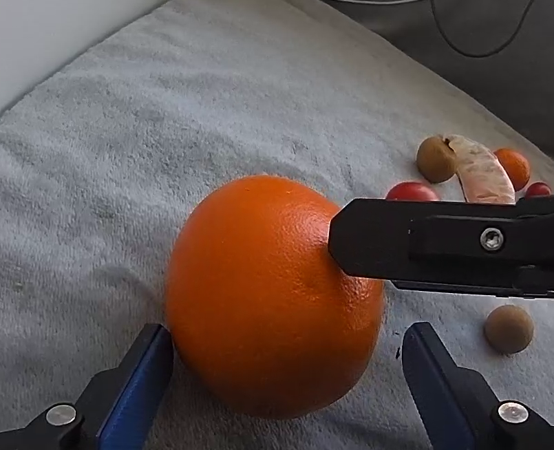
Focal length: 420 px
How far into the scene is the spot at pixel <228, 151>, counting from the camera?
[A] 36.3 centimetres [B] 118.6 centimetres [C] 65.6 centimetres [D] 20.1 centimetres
[D]
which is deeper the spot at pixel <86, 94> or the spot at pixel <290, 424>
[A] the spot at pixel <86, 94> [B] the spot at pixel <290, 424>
[A]
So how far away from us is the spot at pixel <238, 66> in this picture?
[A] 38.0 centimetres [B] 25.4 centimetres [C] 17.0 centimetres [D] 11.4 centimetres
[B]
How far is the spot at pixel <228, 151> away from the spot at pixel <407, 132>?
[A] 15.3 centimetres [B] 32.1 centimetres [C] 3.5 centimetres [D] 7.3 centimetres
[A]
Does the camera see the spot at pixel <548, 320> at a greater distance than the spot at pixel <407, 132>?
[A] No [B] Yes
[A]
